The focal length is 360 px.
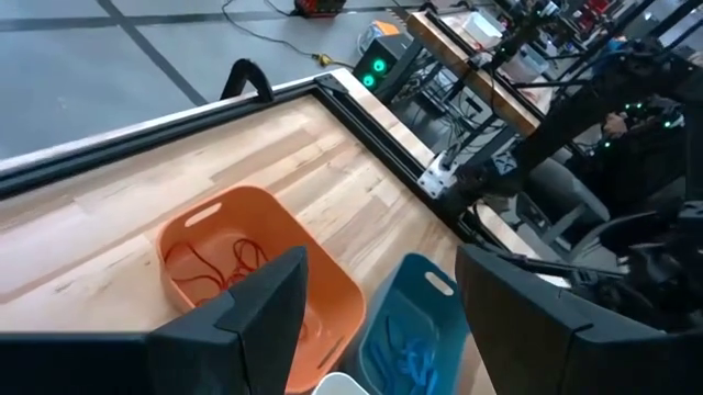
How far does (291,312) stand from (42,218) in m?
0.40

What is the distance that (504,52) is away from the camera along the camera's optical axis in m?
1.67

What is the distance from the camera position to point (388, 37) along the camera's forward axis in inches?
93.05

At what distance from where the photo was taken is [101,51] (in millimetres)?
1708

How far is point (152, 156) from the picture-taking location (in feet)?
1.50

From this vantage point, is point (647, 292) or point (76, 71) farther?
point (76, 71)

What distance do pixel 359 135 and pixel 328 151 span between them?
111 millimetres

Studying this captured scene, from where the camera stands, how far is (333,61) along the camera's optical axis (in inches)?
114.64

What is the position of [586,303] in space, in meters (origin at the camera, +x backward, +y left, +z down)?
(-0.069, -0.045, 0.020)

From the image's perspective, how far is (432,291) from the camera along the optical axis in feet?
1.73

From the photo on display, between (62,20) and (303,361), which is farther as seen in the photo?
(62,20)

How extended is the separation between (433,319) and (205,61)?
2.09 m

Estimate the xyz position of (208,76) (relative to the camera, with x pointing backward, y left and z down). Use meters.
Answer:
(-2.012, 0.828, -0.707)

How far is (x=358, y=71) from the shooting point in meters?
2.39

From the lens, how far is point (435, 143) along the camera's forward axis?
2652 millimetres

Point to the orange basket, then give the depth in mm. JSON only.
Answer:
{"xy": [288, 234], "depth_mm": 428}

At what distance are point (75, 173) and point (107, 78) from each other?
157.7 cm

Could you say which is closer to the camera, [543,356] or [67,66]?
[543,356]
